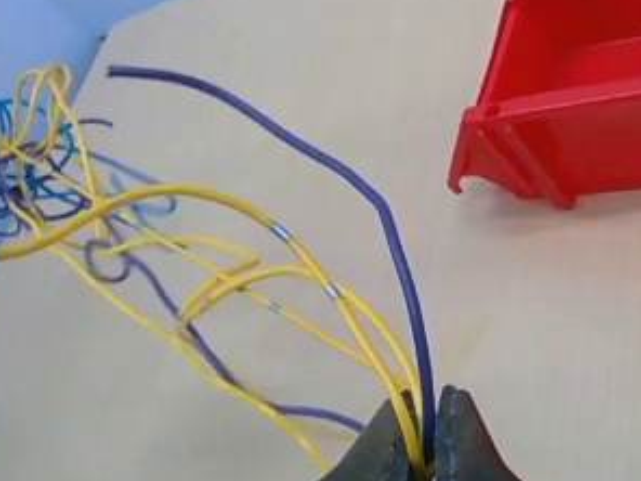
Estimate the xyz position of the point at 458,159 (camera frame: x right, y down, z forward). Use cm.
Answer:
(6.7, -3.9, 41.6)

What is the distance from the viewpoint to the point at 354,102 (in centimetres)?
59.4

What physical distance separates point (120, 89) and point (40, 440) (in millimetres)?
368

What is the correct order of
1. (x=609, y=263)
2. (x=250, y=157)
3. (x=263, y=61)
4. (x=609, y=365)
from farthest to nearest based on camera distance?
(x=263, y=61)
(x=250, y=157)
(x=609, y=263)
(x=609, y=365)

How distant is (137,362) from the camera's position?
590 millimetres

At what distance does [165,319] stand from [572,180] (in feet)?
0.993

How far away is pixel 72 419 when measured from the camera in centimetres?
60.4

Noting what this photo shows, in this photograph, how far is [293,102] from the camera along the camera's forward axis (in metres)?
0.643

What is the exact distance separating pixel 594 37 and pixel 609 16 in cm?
2.0

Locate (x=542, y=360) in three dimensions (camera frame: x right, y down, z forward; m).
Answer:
(0.102, 0.055, 0.383)

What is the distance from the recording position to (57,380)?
2.113 ft

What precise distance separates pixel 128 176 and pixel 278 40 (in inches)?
6.56

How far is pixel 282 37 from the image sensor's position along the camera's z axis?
0.709 m

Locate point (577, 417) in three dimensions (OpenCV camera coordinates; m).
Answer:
(0.110, 0.076, 0.355)

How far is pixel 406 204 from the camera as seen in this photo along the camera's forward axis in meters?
0.503

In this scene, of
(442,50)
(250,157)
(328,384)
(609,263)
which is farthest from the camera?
(250,157)

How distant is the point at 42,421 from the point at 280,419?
23.6 centimetres

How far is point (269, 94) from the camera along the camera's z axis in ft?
2.205

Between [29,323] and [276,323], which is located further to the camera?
[29,323]

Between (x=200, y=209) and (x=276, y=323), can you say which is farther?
(x=200, y=209)

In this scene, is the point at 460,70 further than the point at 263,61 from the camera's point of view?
No

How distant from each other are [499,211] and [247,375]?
0.581 feet

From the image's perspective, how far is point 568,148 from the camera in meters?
0.380
